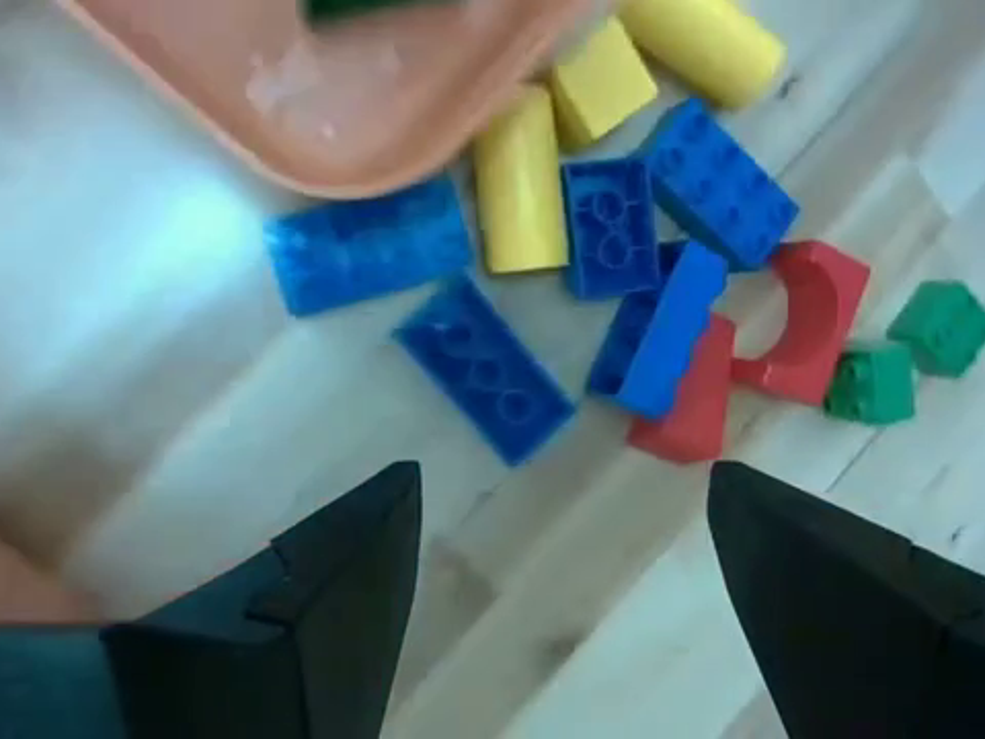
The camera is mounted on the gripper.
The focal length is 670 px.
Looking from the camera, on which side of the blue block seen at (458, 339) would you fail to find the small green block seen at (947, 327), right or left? left
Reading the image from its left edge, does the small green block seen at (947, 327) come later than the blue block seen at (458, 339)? yes
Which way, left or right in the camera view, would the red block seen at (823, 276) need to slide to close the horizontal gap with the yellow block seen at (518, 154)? left
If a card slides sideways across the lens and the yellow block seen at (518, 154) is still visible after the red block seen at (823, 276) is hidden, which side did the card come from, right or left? right
